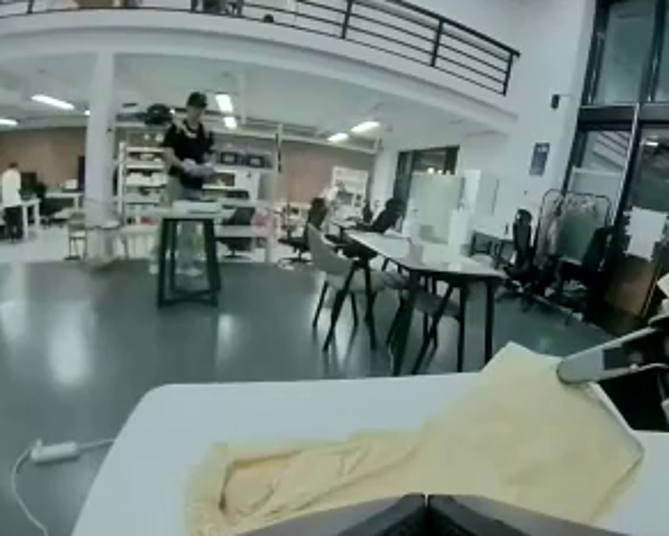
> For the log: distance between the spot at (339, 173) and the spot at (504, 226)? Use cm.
~348.4 cm
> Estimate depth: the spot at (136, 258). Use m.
Roughly 4.406 m.
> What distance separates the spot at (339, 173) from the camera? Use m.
It's 7.004 m away.
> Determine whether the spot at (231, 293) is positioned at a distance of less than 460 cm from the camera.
yes
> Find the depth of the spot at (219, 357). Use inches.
Estimated at 83.9 in.
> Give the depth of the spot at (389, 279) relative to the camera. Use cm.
Roughly 252.5 cm.
